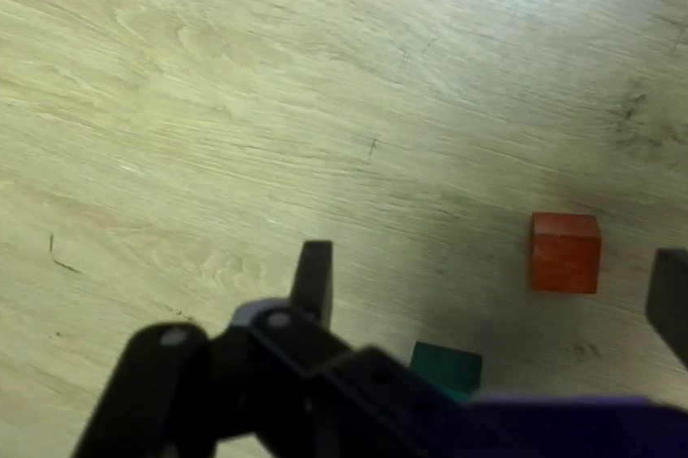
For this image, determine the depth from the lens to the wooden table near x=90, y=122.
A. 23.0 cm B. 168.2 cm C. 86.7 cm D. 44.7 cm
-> D. 44.7 cm
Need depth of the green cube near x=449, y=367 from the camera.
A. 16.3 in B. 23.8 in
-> A. 16.3 in
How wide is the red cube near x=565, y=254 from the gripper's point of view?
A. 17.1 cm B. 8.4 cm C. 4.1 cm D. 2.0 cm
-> C. 4.1 cm
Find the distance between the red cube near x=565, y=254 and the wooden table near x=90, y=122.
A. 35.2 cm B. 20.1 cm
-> A. 35.2 cm
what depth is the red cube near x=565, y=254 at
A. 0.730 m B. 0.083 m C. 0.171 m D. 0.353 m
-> D. 0.353 m
